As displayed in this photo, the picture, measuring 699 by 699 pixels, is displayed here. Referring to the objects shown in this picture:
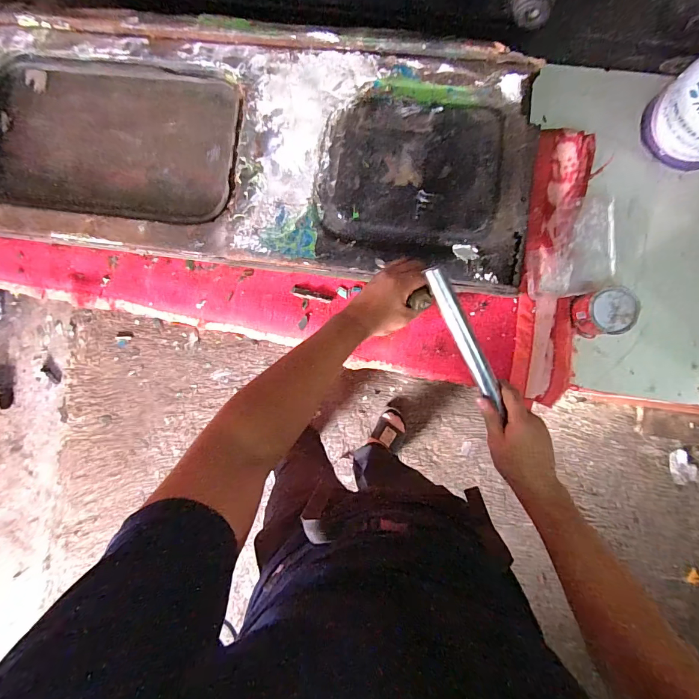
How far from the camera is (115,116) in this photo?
61.4 centimetres

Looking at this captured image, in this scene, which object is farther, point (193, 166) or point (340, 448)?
point (340, 448)

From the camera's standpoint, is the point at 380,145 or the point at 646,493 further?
the point at 646,493

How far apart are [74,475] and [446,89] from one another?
1.62m

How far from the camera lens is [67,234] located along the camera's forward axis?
61.9 centimetres

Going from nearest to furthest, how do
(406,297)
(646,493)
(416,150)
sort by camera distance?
(406,297) < (416,150) < (646,493)

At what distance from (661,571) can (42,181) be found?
1879 mm

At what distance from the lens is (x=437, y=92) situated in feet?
1.90

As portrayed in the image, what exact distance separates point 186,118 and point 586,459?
1.39 meters

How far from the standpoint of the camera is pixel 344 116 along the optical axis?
58.9cm

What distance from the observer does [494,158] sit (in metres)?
0.57

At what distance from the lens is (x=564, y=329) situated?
0.62 metres

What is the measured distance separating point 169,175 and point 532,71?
600mm

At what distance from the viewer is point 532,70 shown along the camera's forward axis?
0.56m

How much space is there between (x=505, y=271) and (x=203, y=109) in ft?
1.83

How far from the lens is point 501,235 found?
1.883 ft

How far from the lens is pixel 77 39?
1.967ft

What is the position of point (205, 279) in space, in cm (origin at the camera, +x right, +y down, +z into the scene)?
(-25.6, -12.7, 66.9)

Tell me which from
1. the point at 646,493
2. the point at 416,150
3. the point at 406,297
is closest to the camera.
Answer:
the point at 406,297

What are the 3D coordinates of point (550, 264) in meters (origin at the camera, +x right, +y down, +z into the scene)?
(0.323, -0.138, 0.604)

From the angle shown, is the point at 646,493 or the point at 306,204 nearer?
the point at 306,204

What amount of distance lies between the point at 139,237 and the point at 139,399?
93.0 centimetres

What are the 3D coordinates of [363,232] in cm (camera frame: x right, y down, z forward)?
(2.4, -18.6, 59.0)
